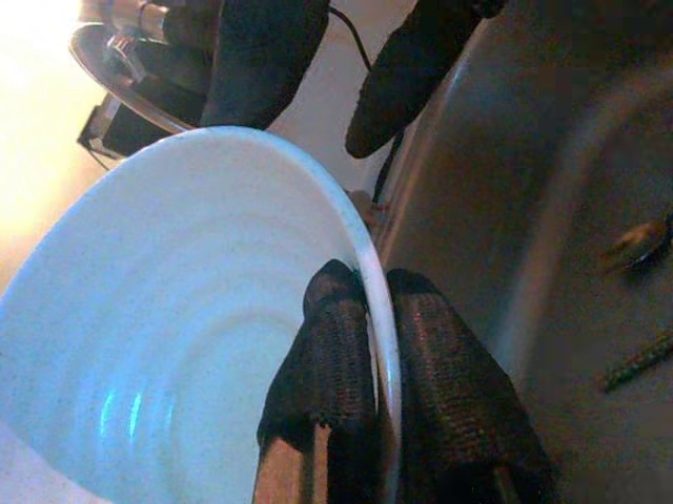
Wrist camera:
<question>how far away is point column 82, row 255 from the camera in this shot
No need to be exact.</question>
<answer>0.15 m.</answer>
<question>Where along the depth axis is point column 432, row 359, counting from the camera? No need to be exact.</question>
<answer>0.06 m.</answer>
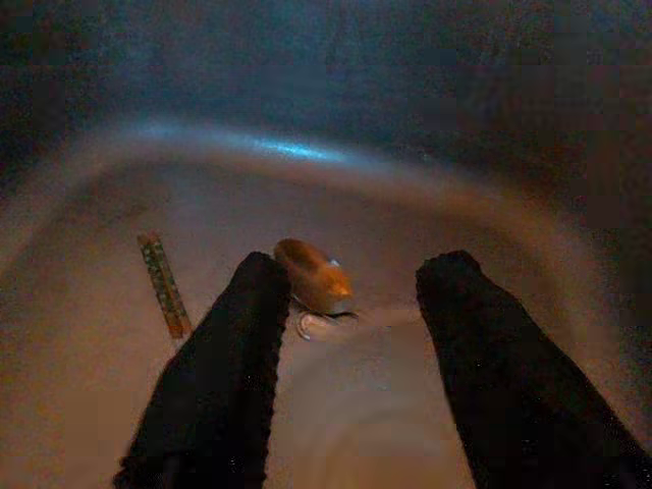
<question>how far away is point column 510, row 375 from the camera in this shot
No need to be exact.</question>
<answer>0.06 m.</answer>
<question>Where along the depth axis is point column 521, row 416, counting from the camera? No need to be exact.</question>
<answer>0.06 m.</answer>
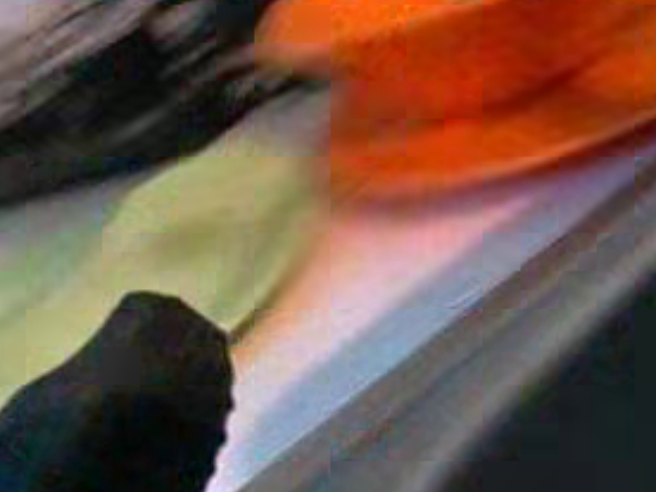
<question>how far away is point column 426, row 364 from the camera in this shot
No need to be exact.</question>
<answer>0.25 m.</answer>
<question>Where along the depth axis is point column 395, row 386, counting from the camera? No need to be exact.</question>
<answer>0.24 m.</answer>
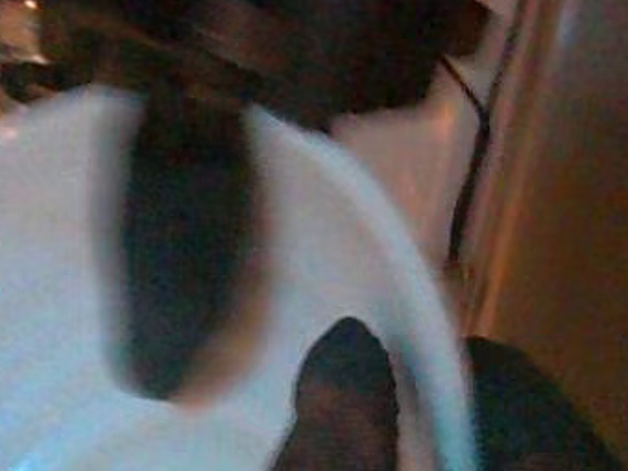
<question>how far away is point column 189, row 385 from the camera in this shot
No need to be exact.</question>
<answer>0.15 m.</answer>
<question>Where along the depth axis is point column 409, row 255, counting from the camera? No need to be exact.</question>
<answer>0.09 m.</answer>
